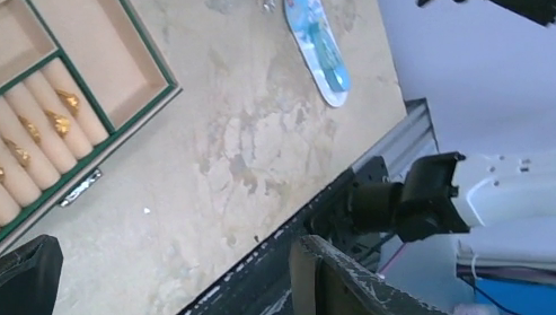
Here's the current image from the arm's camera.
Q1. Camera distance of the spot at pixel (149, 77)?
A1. Roughly 36.3 cm

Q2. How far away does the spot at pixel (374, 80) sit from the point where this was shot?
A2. Roughly 74.5 cm

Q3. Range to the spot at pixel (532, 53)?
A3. Roughly 74.2 cm

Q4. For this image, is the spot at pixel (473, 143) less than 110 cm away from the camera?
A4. Yes

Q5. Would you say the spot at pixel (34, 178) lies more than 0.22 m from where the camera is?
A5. Yes

